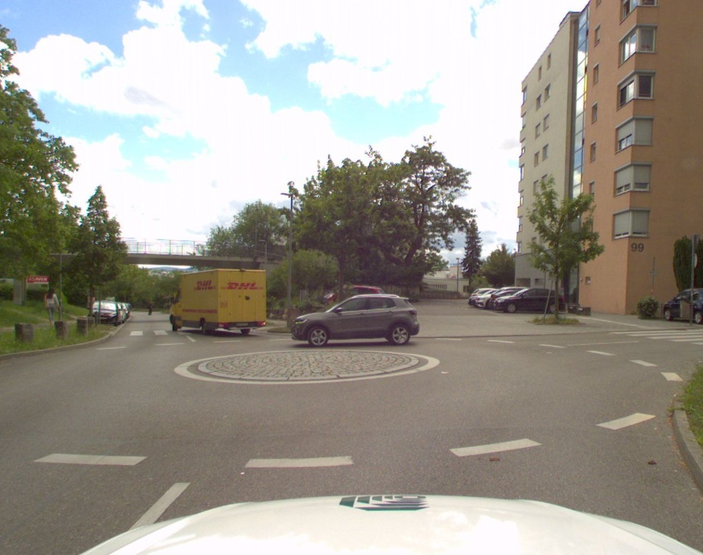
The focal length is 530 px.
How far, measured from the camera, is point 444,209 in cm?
5225

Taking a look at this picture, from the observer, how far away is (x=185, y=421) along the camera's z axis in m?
6.43

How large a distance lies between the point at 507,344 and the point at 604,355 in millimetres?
3539

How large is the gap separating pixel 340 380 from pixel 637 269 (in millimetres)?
27748

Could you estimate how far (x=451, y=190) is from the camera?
180 ft

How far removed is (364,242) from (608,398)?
19.9 m

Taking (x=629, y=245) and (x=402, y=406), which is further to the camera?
(x=629, y=245)

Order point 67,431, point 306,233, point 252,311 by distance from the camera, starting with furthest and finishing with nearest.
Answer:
point 306,233 → point 252,311 → point 67,431

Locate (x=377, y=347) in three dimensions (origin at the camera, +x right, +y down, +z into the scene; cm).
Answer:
(81, 205, 1534)

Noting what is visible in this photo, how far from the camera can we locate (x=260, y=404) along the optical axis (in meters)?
7.44

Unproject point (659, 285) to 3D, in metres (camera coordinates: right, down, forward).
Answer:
(18.60, 0.48, 30.88)

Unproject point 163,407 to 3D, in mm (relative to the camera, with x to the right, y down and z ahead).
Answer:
(-2555, 1774, 7342)

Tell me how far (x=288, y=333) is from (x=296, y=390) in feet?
46.3

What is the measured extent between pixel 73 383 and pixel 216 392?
3.02m

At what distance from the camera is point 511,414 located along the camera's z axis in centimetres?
660

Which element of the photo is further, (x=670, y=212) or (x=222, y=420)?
(x=670, y=212)

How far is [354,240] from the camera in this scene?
30.8 metres

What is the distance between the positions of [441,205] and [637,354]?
3930 cm

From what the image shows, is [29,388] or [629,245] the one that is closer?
[29,388]

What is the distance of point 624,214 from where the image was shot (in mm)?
32256

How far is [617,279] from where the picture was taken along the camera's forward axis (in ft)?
107

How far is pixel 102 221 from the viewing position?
27151mm

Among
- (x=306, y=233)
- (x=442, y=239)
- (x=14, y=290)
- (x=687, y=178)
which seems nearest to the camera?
(x=306, y=233)
